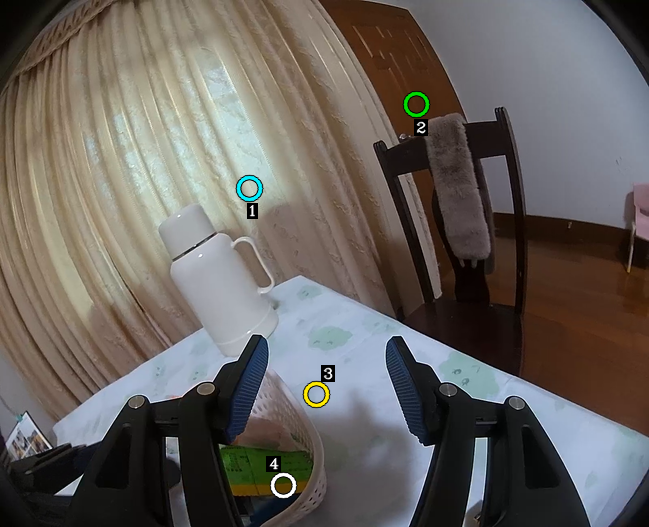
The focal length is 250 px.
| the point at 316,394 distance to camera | 24.9 centimetres |
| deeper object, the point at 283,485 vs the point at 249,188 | the point at 249,188 |
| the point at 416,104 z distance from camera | 126.4 centimetres |
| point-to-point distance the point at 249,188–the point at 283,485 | 94.0 centimetres |
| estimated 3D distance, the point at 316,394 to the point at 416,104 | 170.5 centimetres |
